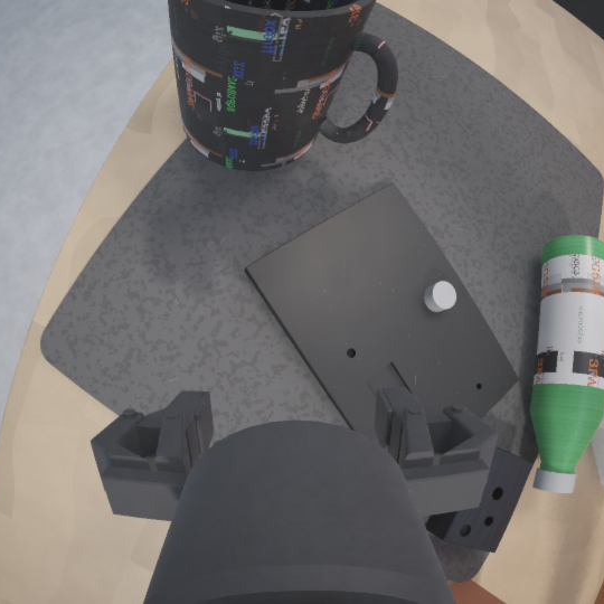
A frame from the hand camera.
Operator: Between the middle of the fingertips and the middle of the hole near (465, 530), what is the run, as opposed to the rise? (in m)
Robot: 0.14
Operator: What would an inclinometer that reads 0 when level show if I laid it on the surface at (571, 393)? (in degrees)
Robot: 48
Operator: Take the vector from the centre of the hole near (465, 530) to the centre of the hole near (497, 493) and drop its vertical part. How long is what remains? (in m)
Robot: 0.03
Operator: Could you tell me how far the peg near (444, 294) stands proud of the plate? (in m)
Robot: 0.01
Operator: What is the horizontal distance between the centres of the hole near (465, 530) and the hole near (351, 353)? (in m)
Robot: 0.13
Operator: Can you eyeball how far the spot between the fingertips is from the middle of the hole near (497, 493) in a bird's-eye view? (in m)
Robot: 0.15
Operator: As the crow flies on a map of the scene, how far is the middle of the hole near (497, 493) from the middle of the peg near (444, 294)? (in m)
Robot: 0.13
